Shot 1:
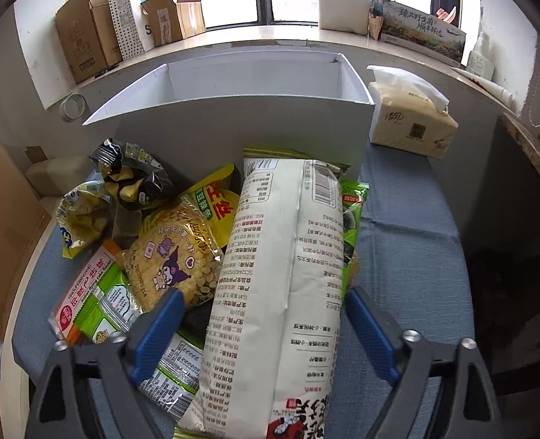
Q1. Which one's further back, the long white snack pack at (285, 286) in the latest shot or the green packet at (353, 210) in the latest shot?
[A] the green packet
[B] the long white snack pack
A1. A

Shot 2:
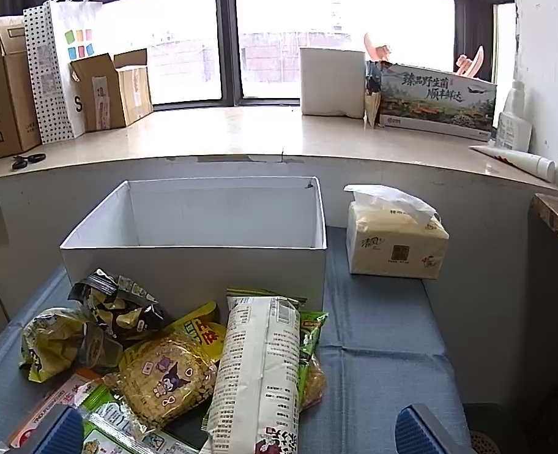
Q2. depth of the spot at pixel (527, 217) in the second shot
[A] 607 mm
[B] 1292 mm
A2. A

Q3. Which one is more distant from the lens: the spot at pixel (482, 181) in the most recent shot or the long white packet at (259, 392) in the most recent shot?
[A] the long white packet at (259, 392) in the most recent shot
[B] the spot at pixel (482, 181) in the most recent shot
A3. B

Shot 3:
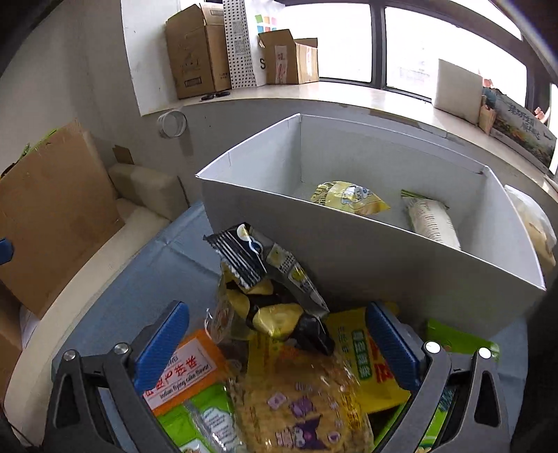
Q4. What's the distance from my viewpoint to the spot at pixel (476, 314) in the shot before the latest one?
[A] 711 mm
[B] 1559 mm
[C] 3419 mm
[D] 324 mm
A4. A

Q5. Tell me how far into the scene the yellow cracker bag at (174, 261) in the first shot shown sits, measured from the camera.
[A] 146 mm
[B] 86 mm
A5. A

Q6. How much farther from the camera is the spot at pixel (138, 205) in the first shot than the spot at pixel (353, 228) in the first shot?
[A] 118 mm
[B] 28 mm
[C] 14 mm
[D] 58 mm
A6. B

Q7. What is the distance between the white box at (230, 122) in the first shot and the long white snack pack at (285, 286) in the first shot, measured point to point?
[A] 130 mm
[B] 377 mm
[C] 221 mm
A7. A

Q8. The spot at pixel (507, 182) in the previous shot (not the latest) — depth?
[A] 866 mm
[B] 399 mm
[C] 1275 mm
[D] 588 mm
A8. D

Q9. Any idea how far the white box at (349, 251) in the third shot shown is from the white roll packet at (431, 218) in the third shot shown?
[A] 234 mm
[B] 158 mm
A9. B

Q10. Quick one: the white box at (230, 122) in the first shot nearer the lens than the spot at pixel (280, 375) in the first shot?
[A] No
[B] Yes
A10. A

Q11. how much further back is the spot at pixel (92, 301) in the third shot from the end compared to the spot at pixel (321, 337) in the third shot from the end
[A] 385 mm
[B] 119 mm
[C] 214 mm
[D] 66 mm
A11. D

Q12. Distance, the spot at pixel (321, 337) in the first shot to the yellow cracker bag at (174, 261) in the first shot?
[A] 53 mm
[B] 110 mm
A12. B

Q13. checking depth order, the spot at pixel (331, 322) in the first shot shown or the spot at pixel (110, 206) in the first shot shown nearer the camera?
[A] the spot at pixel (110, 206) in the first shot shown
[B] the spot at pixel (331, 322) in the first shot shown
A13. B

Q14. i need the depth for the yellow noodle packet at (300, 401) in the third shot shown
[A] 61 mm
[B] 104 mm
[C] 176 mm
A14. B

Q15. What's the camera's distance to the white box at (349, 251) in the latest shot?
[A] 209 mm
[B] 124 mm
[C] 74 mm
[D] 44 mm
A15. B

